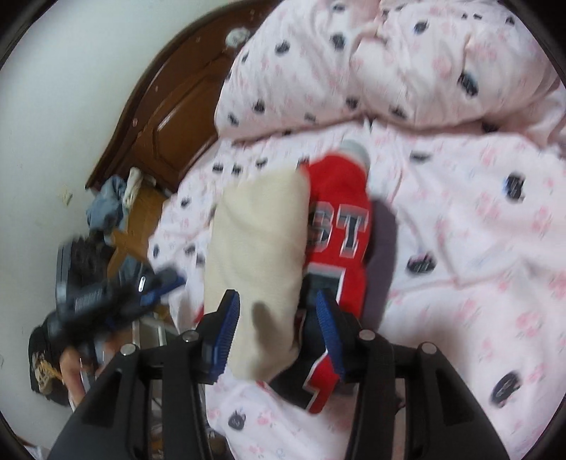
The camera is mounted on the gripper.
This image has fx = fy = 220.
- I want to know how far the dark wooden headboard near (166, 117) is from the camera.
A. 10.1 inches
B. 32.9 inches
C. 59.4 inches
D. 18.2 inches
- B
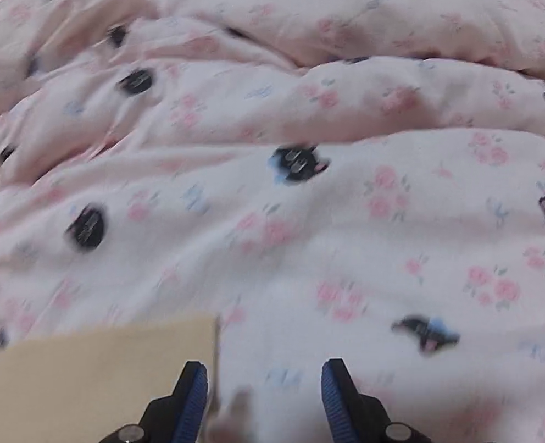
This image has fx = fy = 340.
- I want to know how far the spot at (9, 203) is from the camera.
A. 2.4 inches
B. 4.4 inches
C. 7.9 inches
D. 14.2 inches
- C
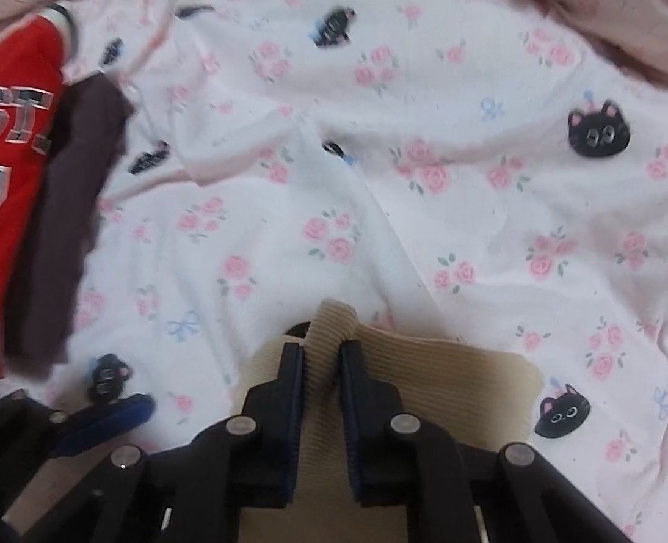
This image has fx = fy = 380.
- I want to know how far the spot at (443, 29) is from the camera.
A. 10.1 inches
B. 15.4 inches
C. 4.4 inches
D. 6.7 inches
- D
